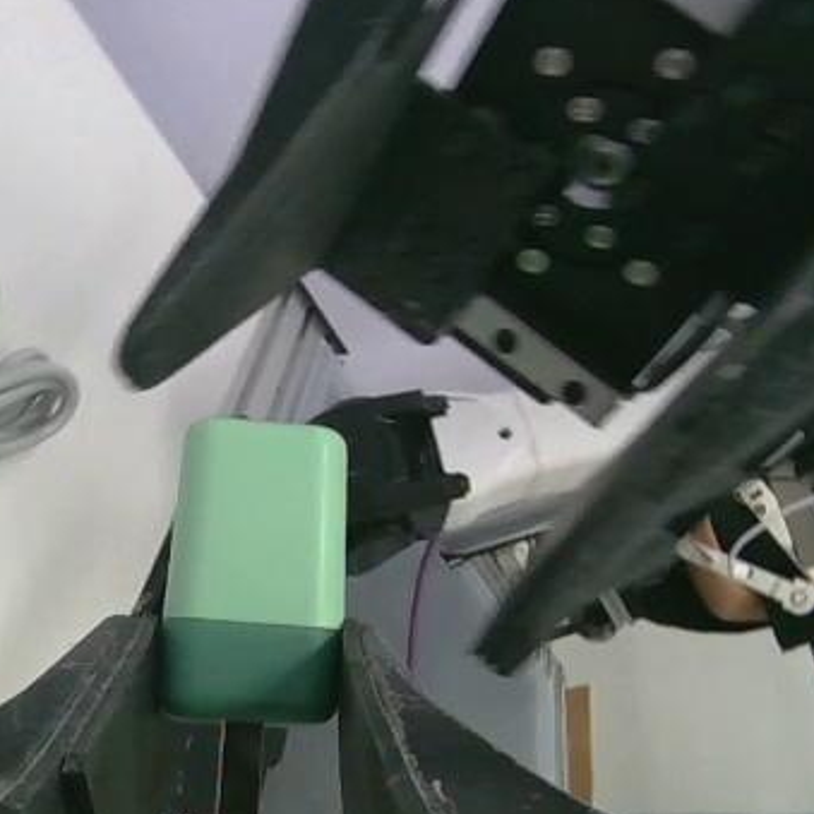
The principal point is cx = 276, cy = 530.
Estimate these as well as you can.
What would the coordinates of the teal plug be in the camera's reference frame (x right, y up, z backward), in cm? Answer: [-0.3, -0.2, -13.8]
